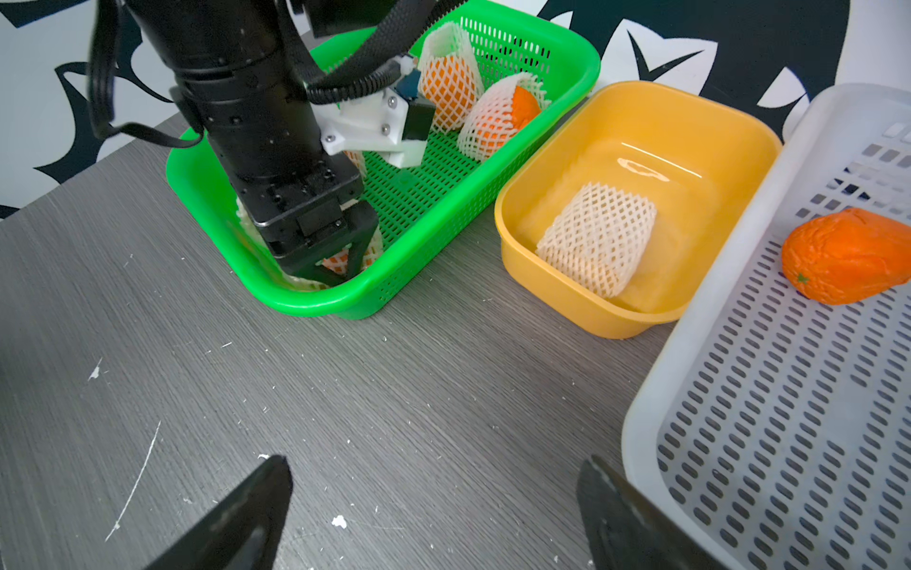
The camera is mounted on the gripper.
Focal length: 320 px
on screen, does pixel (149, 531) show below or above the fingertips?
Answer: below
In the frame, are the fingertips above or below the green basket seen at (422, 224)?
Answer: below
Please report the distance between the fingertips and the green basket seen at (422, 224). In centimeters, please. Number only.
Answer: 15.7
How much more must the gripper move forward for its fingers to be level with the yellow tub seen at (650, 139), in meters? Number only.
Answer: 0.323
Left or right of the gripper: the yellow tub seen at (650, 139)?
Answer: right
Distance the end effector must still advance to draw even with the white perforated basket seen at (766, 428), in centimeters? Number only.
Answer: 10.2
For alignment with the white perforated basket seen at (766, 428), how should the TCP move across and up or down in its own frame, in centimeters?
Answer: 23.5 to the right, then 9.8 down
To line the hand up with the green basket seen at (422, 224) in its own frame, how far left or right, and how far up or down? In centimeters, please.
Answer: 1.3 to the left, then 2.6 up
